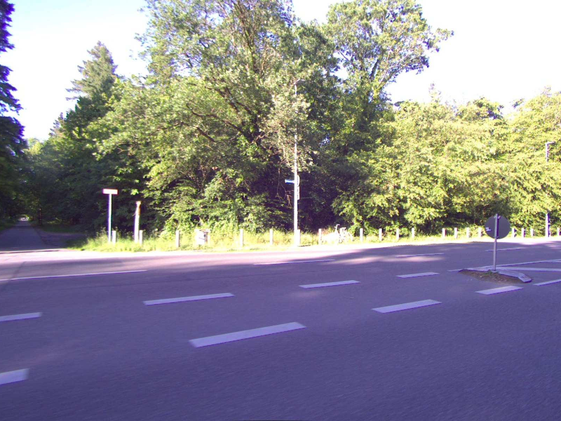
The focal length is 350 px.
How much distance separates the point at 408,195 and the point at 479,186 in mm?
6178

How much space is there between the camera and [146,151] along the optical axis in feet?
60.0

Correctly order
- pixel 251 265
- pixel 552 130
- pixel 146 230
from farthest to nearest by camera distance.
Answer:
pixel 552 130 > pixel 146 230 > pixel 251 265

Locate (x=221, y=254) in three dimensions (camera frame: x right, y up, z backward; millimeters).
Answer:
(-1932, -1383, -11171)

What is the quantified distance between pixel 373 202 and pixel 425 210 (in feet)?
14.9

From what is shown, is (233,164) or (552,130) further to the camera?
(552,130)

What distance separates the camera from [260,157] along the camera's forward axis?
73.9 feet

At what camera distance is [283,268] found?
8.91 m

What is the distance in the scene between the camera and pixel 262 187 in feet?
77.8

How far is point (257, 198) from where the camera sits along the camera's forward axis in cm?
2220

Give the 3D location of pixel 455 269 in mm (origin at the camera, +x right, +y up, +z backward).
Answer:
(4712, -1542, -9393)

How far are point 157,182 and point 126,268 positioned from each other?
1412 cm

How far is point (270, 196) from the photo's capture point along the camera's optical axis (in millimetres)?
23586

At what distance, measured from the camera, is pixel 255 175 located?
22.0m

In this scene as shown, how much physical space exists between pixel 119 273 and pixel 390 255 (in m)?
8.62

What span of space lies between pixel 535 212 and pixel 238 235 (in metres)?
31.6

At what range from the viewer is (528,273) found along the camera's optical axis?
9056 millimetres

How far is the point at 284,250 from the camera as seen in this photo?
1286cm

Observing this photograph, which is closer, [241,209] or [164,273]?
[164,273]

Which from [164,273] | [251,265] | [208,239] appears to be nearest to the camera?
[164,273]

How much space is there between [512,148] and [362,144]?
15072 millimetres

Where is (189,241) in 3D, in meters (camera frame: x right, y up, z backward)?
(-4.41, -1.44, -16.66)
